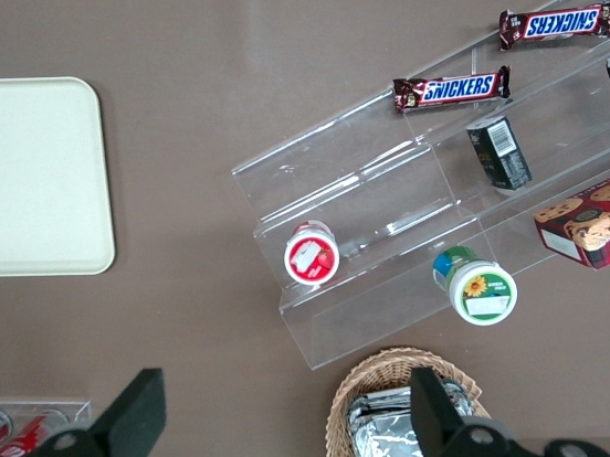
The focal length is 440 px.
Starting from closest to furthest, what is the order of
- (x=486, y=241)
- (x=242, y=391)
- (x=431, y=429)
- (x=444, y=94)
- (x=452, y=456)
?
(x=452, y=456), (x=431, y=429), (x=486, y=241), (x=444, y=94), (x=242, y=391)

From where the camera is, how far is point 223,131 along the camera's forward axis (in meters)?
0.561

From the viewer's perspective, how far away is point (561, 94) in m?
0.532

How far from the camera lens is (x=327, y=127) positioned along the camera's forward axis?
21.70 inches

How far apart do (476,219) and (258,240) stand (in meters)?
0.275

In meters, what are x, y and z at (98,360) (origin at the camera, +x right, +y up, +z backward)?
(-0.290, -0.186, -0.635)

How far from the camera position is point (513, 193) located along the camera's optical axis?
465mm

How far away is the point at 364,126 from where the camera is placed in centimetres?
55.0

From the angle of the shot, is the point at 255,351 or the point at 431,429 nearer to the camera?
the point at 431,429

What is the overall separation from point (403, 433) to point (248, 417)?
0.745 feet

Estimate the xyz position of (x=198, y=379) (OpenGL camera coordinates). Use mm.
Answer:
(-150, -214, -631)

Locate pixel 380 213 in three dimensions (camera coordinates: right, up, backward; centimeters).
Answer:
(10.0, 2.0, -57.6)

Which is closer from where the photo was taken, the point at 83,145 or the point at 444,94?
the point at 444,94

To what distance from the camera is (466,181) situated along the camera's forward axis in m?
0.561

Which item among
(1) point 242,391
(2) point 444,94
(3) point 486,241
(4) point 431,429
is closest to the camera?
(4) point 431,429

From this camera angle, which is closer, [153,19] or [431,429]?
[431,429]

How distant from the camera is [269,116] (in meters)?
0.555

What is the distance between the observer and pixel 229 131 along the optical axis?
561 mm

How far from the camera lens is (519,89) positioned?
1.755ft

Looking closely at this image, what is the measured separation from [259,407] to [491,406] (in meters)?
0.332

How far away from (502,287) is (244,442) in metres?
0.471

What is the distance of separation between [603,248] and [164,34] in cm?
52.2

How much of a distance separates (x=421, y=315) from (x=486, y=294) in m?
0.169
